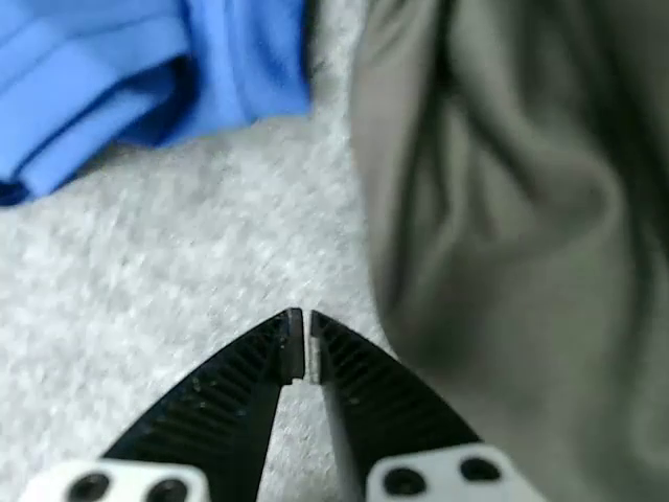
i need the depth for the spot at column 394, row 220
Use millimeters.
It's about 137 millimeters away.

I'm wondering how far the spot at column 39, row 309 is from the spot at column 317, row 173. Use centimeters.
10.1 centimeters

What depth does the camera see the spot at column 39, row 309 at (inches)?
Its depth is about 6.1 inches.

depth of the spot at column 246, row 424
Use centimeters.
Around 8.8 centimeters.

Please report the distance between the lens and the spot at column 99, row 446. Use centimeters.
The depth is 17.4 centimeters.

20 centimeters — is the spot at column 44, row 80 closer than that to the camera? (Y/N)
Y.

